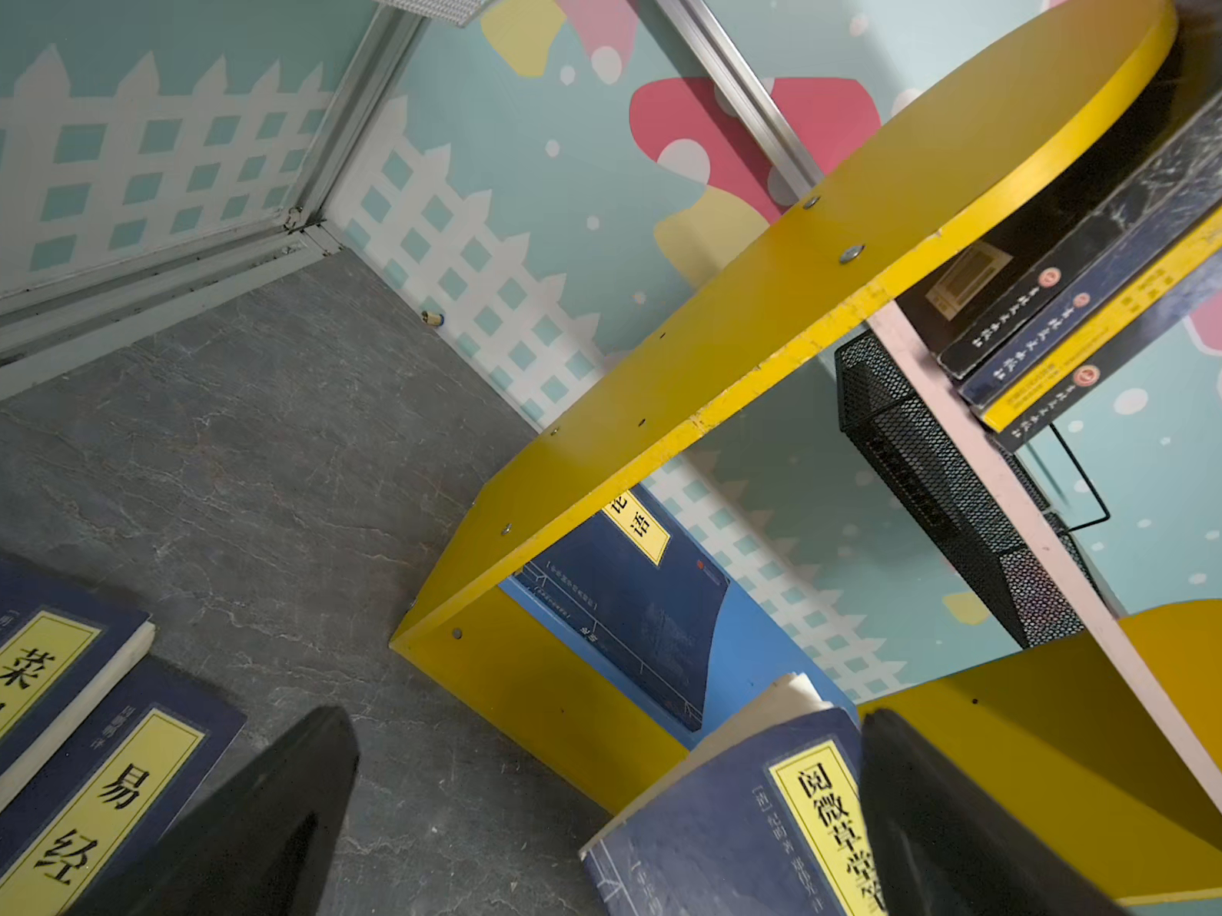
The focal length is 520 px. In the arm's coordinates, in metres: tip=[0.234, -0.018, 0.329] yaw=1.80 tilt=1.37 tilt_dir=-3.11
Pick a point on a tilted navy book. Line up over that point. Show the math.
Tilted navy book: pixel (732, 831)
Spot straight below the gripper: below the picture
Error right in the picture: about 0.158 m
Error up in the picture: about 0.023 m
Picture right, in the arm's axes = (cos(yaw), sin(yaw)) = (cos(1.80), sin(1.80)) = (-0.227, 0.974)
Picture up, in the arm's axes = (-sin(yaw), cos(yaw)) = (-0.974, -0.227)
Move = error right * picture right + error up * picture up = 0.158 * (-0.227, 0.974) + 0.023 * (-0.974, -0.227) = (-0.058, 0.149) m
Goal = tip + move = (0.234, -0.018) + (-0.058, 0.149) = (0.176, 0.131) m
Distance to move = sqrt((-0.058)^2 + 0.149^2) = 0.160 m
Lined up already (within 0.02 m)? 0.160 >= 0.02, so no
